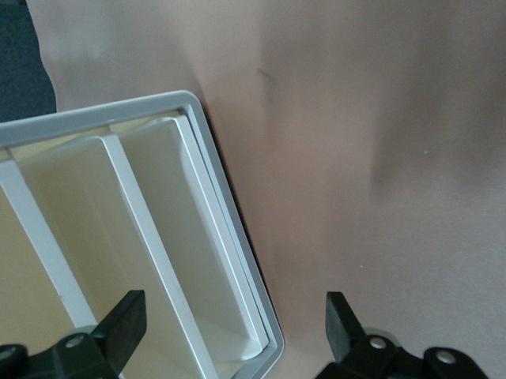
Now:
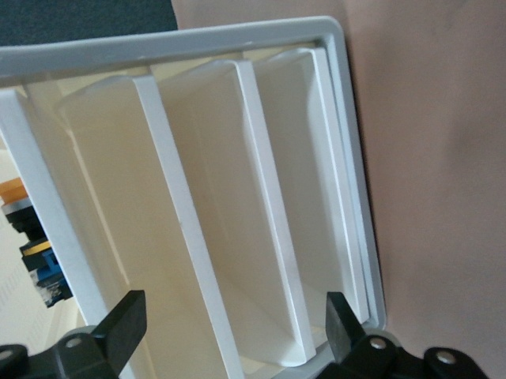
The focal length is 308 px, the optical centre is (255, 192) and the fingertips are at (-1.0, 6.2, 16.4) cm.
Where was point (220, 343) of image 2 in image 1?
out of view
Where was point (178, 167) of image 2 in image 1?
[51, 242]
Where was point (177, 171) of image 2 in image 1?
[51, 246]
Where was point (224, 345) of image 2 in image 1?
out of view
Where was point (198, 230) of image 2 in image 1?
[81, 300]
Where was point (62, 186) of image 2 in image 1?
out of view
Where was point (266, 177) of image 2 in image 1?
[146, 235]
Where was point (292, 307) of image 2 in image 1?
[192, 351]
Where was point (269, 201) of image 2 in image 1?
[152, 256]
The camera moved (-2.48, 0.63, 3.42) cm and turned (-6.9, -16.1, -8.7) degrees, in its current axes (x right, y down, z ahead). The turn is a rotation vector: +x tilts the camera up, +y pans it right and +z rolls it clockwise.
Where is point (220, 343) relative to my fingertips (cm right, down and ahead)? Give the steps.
Same point in image 1: out of view, so can't triangulate
Depth by eye ≈ 21.3 cm
Right of the camera = (x − centre x) × depth / focal length = (220 − 255) × 21.3 / 308 = -2.4 cm
Down from the camera = (y − centre y) × depth / focal length = (343 − 192) × 21.3 / 308 = 10.4 cm
Offset = (right, down, depth) − fingertips = (-2.4, 10.4, 21.3) − (-1.0, 6.2, 16.4) = (-1.4, 4.2, 4.9) cm
Between the fingers? no
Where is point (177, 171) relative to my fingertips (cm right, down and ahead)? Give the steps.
Same point in image 1: (51, 246)
Lens distortion: small, but there's too little parallax to triangulate reliably
Depth by eye ≈ 18.5 cm
Right of the camera = (x − centre x) × depth / focal length = (177 − 255) × 18.5 / 308 = -4.7 cm
Down from the camera = (y − centre y) × depth / focal length = (171 − 192) × 18.5 / 308 = -1.3 cm
Offset = (right, down, depth) − fingertips = (-4.7, -1.3, 18.5) − (-1.0, 6.2, 16.4) = (-3.7, -7.5, 2.1) cm
Between the fingers? no
